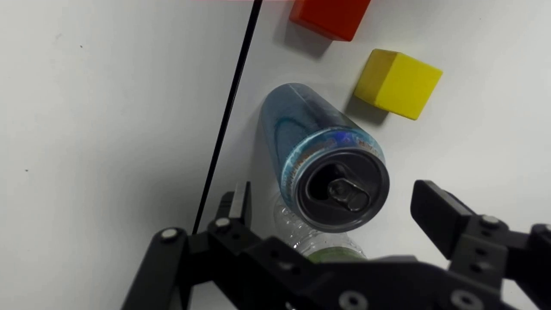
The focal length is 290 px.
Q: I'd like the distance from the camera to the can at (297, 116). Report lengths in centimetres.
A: 20 cm
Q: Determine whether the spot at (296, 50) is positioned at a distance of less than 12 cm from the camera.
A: no
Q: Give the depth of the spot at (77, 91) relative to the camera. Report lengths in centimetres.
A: 28 cm
